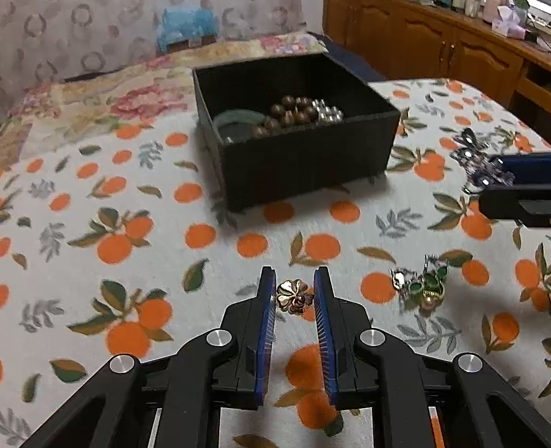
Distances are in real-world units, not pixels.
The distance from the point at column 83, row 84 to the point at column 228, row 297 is 131.6 cm.
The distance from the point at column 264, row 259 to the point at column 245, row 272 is 1.4 cm.
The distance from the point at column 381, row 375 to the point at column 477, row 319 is 13.2 cm.
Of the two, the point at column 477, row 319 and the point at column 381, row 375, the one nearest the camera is the point at column 381, row 375.
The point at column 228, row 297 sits 17.3 cm from the camera.
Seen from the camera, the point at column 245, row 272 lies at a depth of 18.4 cm.
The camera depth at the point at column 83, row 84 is 104.9 cm.
